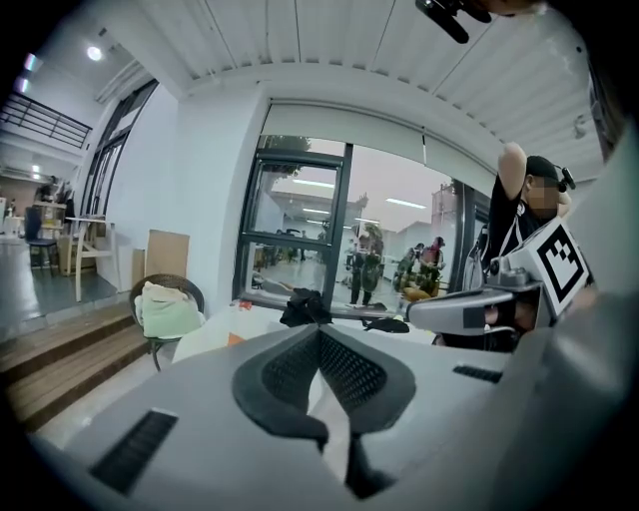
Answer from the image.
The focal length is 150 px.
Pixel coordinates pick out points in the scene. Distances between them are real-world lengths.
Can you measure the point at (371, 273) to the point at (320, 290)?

0.583 meters

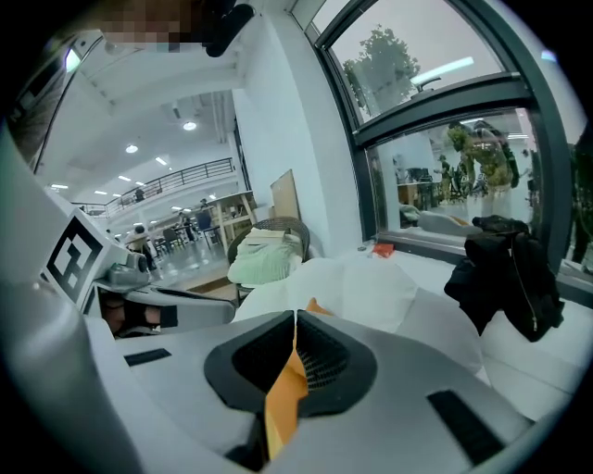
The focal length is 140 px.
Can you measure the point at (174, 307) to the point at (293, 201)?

1.030 meters

